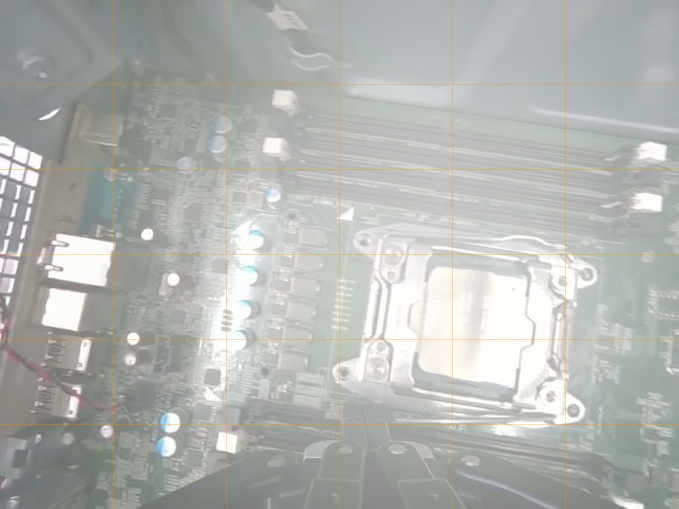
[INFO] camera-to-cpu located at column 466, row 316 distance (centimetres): 16.9
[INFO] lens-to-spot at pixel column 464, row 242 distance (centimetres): 17.7
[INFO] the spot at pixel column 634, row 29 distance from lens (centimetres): 12.5
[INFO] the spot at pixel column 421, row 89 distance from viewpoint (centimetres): 18.2
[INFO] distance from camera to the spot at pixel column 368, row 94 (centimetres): 18.8
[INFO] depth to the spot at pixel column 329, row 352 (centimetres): 17.6
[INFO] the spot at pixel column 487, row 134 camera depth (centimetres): 18.3
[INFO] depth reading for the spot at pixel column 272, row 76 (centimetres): 18.3
